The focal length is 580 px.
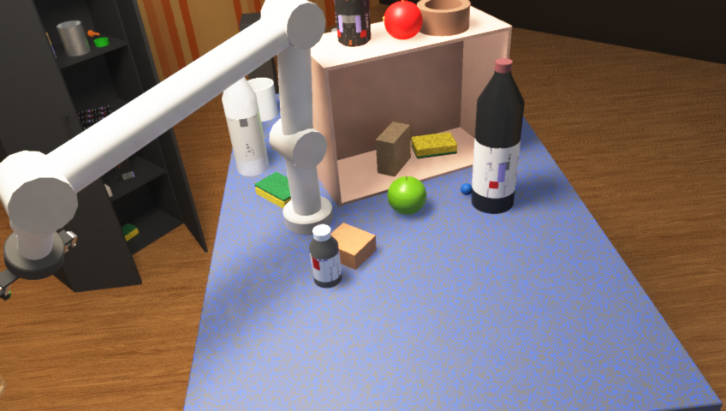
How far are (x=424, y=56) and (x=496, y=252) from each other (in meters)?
0.51

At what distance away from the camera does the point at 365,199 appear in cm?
126.4

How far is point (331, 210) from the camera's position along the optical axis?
3.908ft

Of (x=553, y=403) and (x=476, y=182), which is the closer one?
(x=553, y=403)

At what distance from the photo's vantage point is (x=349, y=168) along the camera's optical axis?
135.9cm

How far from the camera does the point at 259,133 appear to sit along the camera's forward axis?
133.0cm

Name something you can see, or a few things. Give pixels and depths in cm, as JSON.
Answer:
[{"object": "bottle", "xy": [245, 128], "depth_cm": 130.0}, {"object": "sponge", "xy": [434, 145], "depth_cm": 136.9}, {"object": "mug", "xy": [264, 98], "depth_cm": 156.4}]

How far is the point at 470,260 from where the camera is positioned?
1084 mm

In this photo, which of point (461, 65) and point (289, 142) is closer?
point (289, 142)

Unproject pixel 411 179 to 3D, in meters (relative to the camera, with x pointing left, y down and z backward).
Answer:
(-0.099, -0.053, -1.185)

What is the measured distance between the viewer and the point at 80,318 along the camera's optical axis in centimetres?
234.0

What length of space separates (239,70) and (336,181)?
380mm

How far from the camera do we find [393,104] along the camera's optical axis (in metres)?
1.37

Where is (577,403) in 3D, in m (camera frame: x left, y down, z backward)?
(-0.305, 0.282, -0.825)

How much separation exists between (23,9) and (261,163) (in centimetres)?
105.0

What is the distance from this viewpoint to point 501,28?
117.5 centimetres

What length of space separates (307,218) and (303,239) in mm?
42
